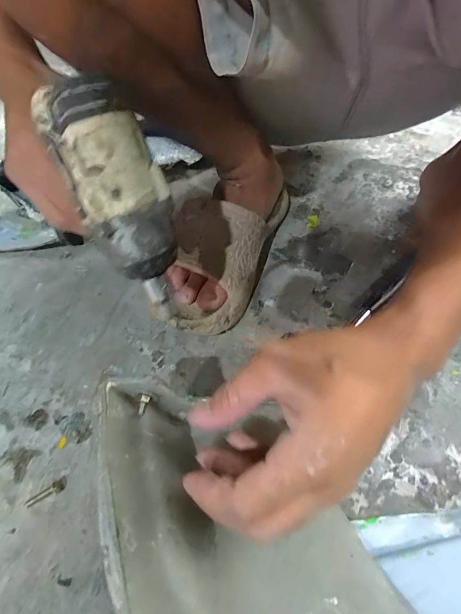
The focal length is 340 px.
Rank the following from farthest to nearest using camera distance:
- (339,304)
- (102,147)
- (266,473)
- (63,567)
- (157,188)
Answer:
(339,304) > (63,567) > (157,188) > (102,147) > (266,473)

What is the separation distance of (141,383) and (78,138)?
0.159m

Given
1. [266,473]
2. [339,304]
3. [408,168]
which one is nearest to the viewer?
[266,473]

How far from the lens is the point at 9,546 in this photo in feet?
0.873

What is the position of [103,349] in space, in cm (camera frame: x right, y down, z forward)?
(-14.1, 4.8, 37.5)

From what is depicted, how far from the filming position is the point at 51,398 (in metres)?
0.342

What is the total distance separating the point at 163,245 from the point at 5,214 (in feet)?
1.436

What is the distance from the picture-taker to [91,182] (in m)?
0.209

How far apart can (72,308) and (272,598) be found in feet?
1.172

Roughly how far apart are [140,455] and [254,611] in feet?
0.345

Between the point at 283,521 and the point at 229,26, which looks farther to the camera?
the point at 229,26

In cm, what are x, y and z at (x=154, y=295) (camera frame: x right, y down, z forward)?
(-5.9, -0.9, 26.3)

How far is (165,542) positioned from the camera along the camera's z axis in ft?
0.607

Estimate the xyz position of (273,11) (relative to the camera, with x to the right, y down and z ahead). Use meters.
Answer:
(0.029, -0.199, 0.227)

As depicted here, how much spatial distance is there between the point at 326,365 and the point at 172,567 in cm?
13.5

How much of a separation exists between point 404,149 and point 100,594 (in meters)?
0.707

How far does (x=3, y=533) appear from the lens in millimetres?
271

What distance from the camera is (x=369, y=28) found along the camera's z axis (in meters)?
0.271

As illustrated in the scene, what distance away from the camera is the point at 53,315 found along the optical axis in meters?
0.411

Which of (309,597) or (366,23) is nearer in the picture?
(309,597)

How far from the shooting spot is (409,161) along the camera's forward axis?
0.558 meters

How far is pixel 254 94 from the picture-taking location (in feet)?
1.063

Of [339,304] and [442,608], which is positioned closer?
[442,608]
